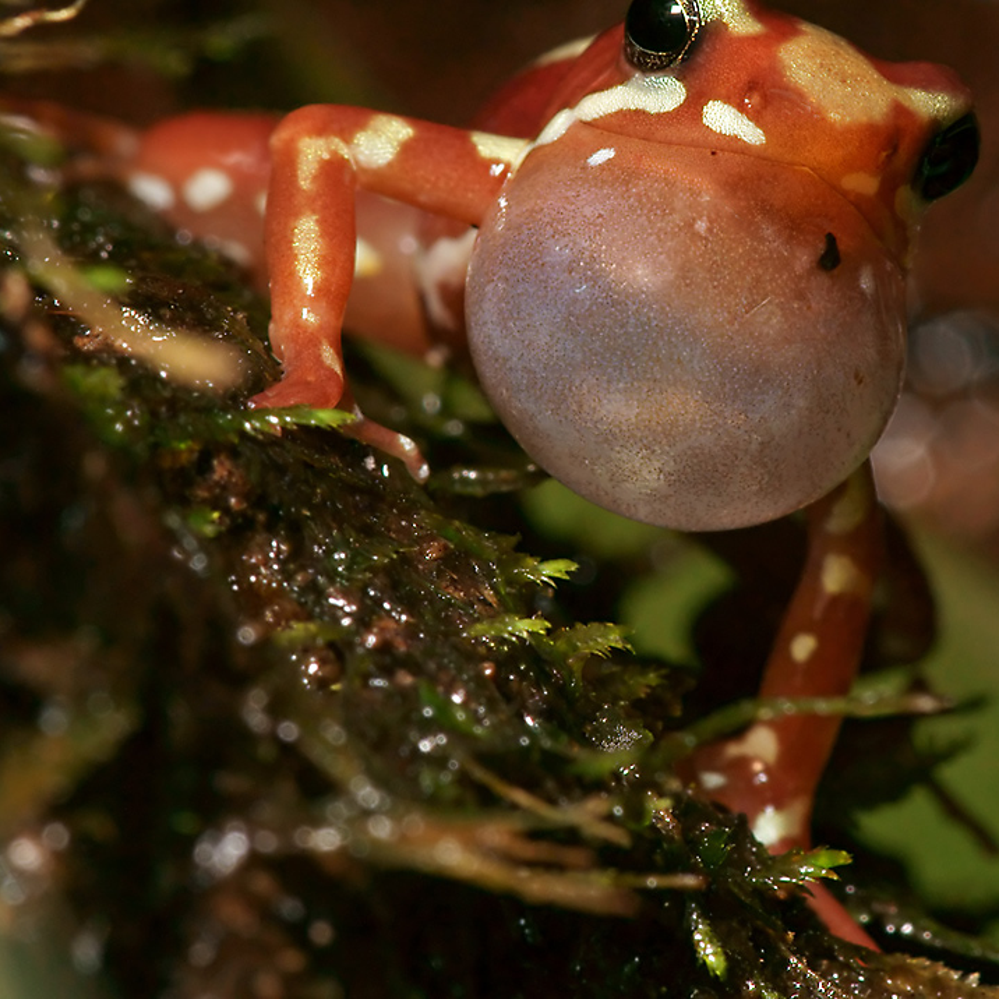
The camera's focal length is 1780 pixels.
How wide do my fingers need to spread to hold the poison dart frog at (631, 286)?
0.4in
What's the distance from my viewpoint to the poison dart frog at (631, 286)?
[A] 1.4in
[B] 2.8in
A
